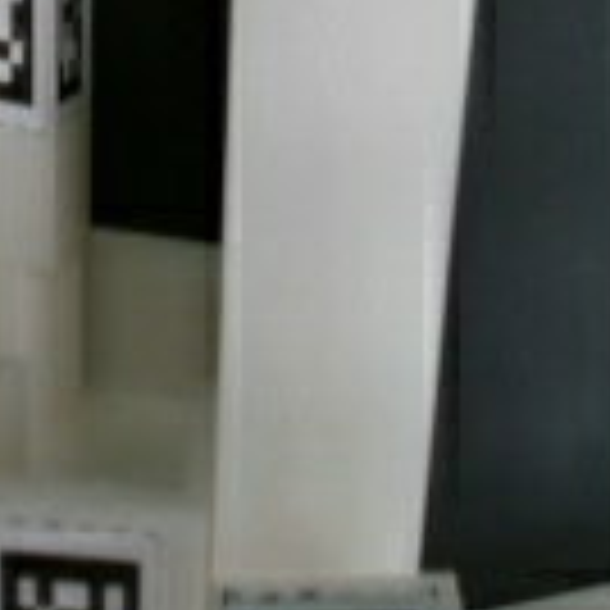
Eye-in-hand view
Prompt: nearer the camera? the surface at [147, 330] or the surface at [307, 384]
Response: The surface at [307, 384]

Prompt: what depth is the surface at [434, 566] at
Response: 22 cm

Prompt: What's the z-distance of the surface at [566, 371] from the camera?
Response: 21 cm

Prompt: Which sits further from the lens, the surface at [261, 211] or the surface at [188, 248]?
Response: The surface at [188, 248]

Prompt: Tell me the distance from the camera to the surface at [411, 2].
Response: 9 cm

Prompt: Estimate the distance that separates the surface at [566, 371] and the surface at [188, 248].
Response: 11 cm

